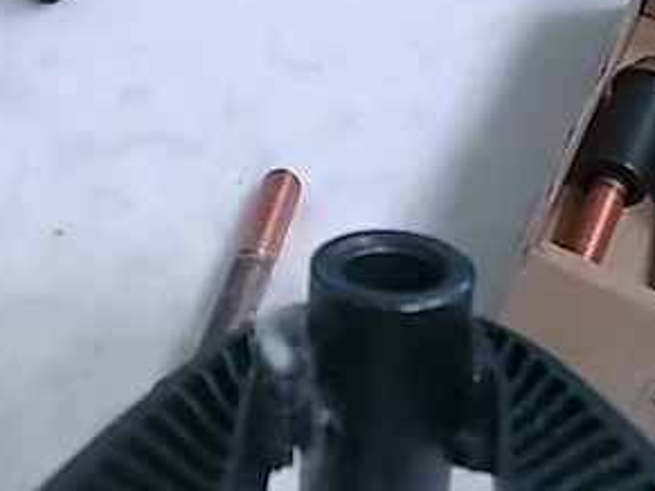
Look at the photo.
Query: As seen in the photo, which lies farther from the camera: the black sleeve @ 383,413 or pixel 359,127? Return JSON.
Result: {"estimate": "pixel 359,127"}
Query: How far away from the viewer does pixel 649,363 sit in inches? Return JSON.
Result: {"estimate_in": 7}
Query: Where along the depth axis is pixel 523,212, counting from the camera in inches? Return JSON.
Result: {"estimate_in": 10}
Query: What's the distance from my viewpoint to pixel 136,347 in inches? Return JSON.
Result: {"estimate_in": 9}
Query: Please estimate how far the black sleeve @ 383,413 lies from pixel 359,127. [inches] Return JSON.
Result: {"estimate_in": 6}
